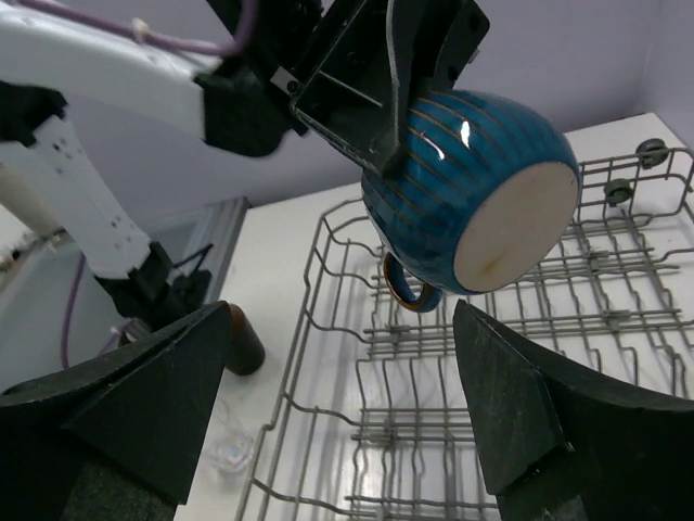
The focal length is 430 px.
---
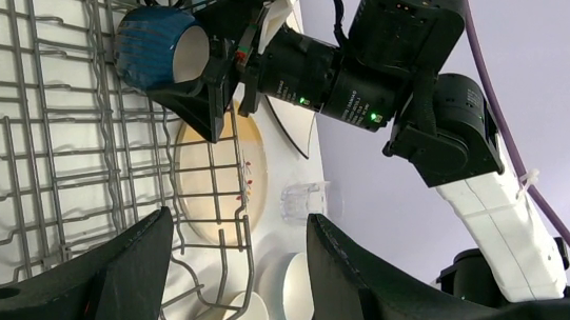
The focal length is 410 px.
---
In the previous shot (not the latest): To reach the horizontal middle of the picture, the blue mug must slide left.
